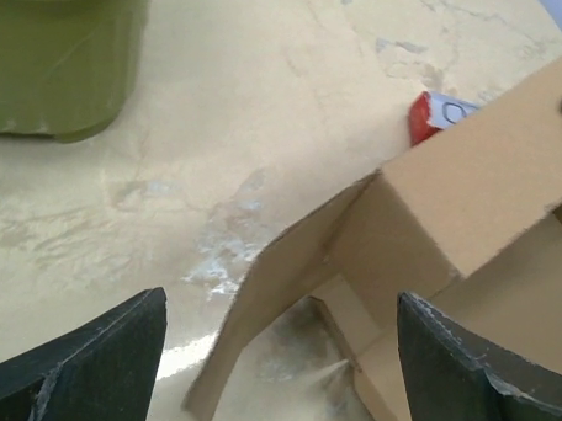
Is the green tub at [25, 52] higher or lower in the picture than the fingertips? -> In the picture, the green tub at [25, 52] appears higher than the fingertips.
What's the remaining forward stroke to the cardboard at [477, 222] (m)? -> 0.055 metres along the approach axis.
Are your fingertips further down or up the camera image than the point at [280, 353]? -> In the camera image, the fingertips appear further up.
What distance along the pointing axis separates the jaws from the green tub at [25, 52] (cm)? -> I'd say 16.2 centimetres.
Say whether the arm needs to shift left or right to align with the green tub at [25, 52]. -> I'm going with left.
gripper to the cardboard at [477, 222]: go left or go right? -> right
